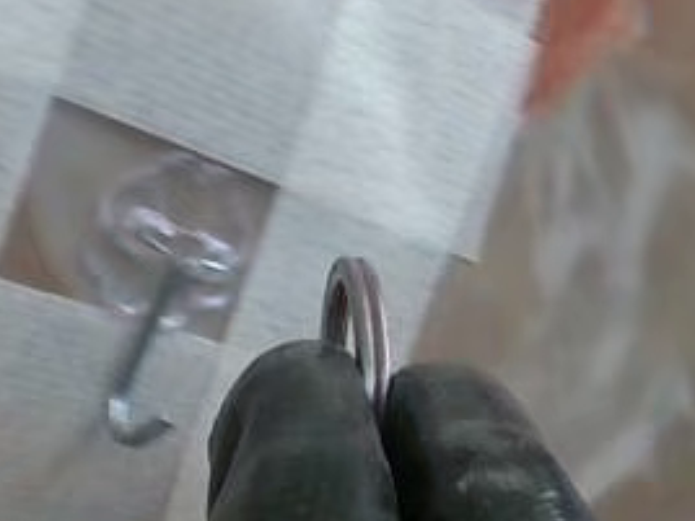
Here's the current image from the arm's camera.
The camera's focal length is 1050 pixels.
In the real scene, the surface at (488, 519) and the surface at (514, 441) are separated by 1 cm, point to point.
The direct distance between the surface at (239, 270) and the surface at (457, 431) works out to 7 cm.
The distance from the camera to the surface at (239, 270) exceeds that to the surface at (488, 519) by 7 cm.
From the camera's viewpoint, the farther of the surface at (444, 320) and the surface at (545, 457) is the surface at (444, 320).
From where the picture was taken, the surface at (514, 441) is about 8 cm away.
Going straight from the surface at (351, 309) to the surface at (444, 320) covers 4 cm.
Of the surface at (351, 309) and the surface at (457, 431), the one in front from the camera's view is the surface at (457, 431).
